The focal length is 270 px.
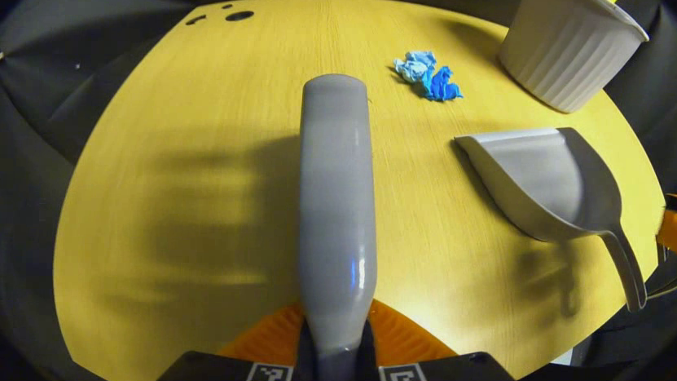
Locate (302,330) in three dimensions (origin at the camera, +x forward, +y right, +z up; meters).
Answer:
(0.102, -0.016, -0.072)

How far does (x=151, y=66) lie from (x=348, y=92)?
1.188 feet

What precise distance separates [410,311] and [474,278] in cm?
5.9

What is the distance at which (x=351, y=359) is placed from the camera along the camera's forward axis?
90 millimetres

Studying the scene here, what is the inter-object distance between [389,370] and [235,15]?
1.826 ft

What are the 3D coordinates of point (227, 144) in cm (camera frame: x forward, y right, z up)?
(21.8, -10.0, 4.6)

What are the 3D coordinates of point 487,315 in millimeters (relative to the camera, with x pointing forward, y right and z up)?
(159, 117, -113)

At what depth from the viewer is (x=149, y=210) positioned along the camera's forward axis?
18.2 cm

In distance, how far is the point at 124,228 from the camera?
171mm

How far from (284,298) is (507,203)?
0.653ft

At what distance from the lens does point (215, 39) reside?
306 millimetres

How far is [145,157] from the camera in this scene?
205 millimetres

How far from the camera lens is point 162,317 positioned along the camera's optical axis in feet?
0.466

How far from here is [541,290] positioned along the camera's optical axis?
0.166 metres

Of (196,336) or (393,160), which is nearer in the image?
(196,336)

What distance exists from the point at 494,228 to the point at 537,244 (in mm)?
56

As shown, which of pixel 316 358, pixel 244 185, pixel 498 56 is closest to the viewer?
pixel 316 358

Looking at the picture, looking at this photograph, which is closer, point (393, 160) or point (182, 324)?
point (182, 324)

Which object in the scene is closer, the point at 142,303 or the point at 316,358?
the point at 316,358

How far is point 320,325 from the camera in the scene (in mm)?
95

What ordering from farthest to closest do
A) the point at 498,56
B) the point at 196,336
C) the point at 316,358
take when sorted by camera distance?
the point at 498,56 → the point at 196,336 → the point at 316,358

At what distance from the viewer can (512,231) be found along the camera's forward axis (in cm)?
19.4
